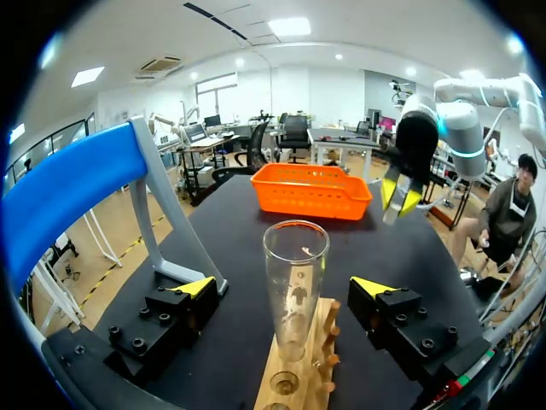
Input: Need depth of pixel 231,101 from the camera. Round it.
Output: 16 ft.
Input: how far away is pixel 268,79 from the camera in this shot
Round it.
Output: 14 ft.
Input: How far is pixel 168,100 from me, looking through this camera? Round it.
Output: 13 ft.
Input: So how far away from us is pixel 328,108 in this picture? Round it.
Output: 14 ft.
